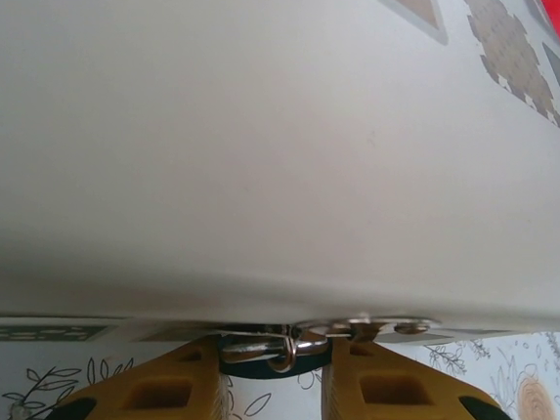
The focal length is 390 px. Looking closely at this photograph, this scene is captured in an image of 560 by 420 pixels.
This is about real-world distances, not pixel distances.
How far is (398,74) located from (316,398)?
10.7cm

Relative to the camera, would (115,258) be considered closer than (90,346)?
Yes

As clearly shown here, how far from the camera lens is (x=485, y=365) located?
0.640ft

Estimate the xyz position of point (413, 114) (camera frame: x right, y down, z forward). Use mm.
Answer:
(23, -16, 66)

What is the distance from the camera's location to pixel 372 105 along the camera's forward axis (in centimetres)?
6.1

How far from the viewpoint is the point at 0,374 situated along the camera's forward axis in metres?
0.082

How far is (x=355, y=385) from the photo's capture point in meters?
0.067

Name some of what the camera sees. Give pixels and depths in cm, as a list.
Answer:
- white box [253,124]: 5.1 cm
- padlock [264,347]: 7.6 cm

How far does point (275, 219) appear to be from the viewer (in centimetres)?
4.9

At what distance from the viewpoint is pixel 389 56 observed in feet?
0.211

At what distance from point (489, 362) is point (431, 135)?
0.581ft

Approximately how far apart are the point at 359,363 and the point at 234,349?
0.082 ft

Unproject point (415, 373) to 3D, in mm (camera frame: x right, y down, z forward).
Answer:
(25, 30, 72)

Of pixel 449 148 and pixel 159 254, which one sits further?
pixel 449 148

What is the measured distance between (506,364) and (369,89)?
208 millimetres

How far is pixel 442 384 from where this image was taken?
0.067 meters

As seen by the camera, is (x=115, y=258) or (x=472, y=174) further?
(x=472, y=174)

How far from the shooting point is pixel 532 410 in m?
0.206
